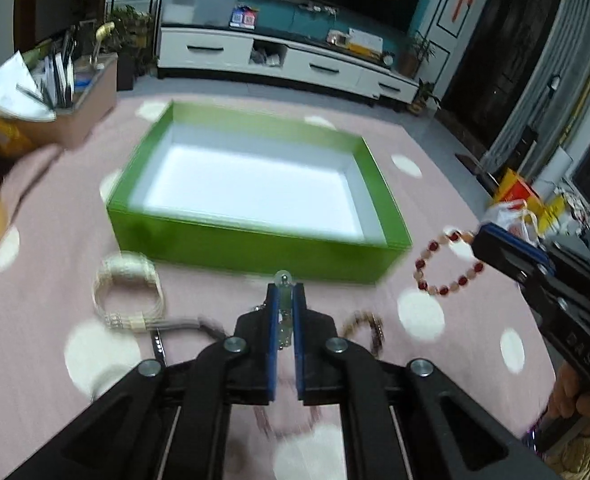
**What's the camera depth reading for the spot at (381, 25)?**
1691mm.

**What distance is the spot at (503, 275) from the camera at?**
397mm.

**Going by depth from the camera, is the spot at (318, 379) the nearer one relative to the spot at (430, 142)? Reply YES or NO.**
YES.

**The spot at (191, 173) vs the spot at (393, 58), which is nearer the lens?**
The spot at (191, 173).

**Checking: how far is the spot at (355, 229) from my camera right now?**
353mm.

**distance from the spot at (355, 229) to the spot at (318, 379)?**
296mm.

